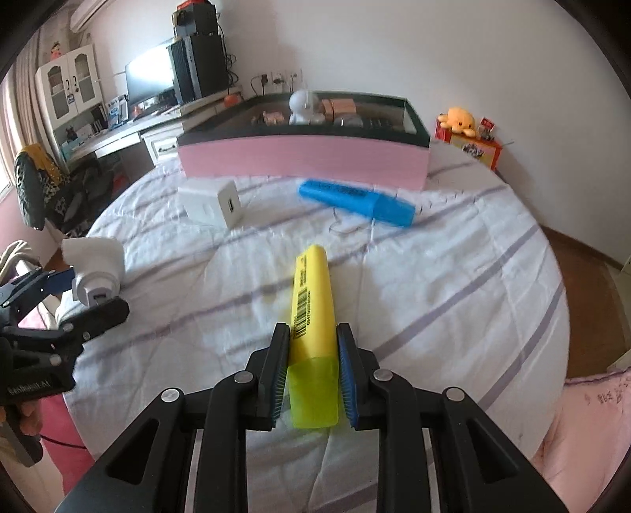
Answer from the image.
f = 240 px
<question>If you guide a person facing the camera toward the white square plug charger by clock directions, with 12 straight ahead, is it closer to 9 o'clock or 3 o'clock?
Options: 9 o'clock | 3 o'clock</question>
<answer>3 o'clock</answer>
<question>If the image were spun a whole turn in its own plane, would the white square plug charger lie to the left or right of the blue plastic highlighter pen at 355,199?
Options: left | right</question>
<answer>left</answer>
